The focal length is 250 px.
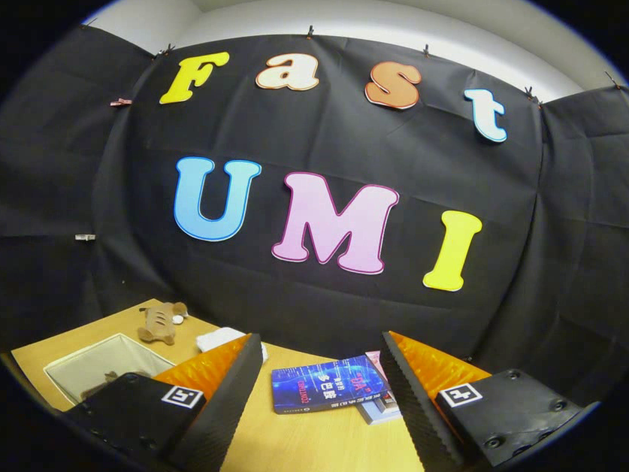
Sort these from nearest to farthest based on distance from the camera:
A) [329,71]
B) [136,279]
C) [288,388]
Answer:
[288,388] < [329,71] < [136,279]

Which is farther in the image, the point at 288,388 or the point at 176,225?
the point at 176,225

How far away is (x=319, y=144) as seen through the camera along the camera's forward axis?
0.725 m

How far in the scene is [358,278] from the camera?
0.751 meters

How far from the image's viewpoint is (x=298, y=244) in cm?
75.6

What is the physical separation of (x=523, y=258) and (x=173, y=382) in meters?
1.047

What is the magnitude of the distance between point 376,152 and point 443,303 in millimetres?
619

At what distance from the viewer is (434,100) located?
2.189 ft

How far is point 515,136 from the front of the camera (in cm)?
64.1

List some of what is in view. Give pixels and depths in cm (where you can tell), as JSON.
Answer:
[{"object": "tabletop", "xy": [304, 446]}, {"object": "plush toy", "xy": [161, 323], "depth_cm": 60.4}]

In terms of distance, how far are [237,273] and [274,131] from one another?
0.552 meters

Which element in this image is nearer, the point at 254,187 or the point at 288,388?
the point at 288,388

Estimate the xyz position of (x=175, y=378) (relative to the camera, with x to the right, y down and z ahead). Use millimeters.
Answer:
(-67, 77, 83)

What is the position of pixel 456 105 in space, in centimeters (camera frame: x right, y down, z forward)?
(50.5, -54.4, 65.9)

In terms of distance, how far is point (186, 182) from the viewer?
77.7cm

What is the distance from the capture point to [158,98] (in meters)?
0.784

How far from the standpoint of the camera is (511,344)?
2.012 feet

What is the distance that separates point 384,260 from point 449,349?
0.519 m
